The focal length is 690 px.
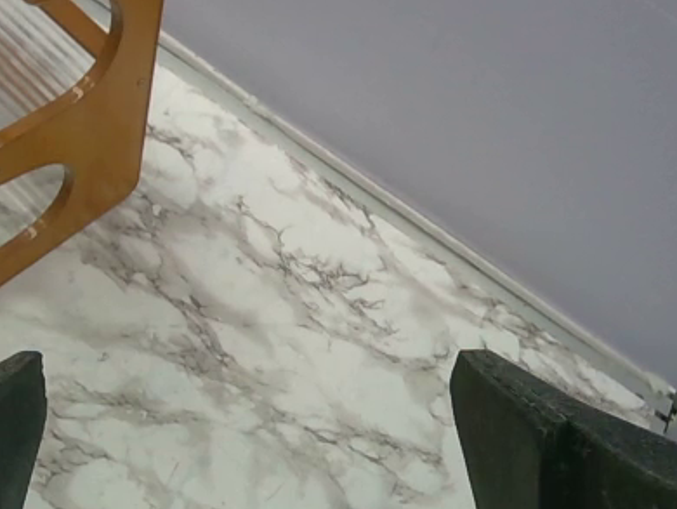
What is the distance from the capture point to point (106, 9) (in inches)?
22.38

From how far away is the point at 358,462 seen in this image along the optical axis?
573 millimetres

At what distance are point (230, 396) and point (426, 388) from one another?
0.597 ft

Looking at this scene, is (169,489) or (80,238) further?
(80,238)

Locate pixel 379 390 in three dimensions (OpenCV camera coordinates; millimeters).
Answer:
(36, 121, 612)

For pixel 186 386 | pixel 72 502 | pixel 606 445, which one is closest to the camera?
pixel 606 445

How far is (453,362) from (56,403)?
1.169 feet

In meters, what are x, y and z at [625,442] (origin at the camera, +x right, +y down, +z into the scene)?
(0.038, 0.025, 0.094)

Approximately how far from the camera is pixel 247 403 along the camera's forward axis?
56.5 centimetres

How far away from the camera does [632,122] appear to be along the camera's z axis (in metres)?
0.555

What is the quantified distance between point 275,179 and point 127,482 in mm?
323

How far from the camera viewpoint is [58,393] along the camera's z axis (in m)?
0.518

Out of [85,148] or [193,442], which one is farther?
[193,442]

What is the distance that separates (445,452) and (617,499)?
0.544 meters

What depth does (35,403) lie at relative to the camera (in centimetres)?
13.7

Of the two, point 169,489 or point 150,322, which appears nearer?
point 169,489

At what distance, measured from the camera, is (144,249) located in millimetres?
603

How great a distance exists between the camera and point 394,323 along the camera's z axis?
0.651m

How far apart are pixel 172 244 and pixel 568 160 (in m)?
0.355

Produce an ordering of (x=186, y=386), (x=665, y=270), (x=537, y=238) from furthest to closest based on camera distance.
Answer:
(x=537, y=238) → (x=665, y=270) → (x=186, y=386)

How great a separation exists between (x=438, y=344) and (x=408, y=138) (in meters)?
0.201

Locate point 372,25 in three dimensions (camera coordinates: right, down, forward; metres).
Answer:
(0.029, -0.200, 0.607)

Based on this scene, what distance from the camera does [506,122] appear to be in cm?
61.0
